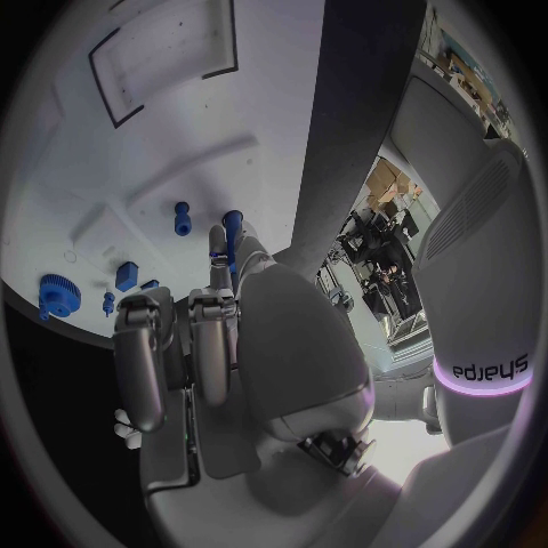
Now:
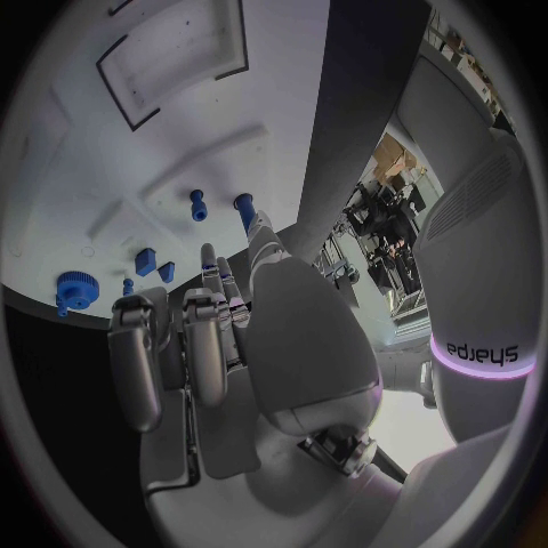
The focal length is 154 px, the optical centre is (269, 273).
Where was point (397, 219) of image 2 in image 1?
[391, 245]
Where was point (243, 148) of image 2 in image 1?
[233, 160]
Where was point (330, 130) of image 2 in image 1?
[325, 148]
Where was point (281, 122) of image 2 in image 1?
[273, 135]
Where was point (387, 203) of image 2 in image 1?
[381, 230]
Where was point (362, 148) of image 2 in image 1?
[357, 169]
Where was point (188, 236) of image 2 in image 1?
[172, 253]
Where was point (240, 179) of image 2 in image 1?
[229, 194]
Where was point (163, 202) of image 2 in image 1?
[147, 212]
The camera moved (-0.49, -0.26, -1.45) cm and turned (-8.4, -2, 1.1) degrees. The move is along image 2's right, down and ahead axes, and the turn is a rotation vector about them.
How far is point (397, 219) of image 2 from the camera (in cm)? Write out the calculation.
Match in image 1: (391, 245)
Lens distortion: too large to triangulate
Depth ≈ 200.7 cm
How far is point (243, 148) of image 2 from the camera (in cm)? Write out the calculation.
Match in image 1: (233, 160)
Lens distortion: too large to triangulate
Depth ≈ 10.6 cm
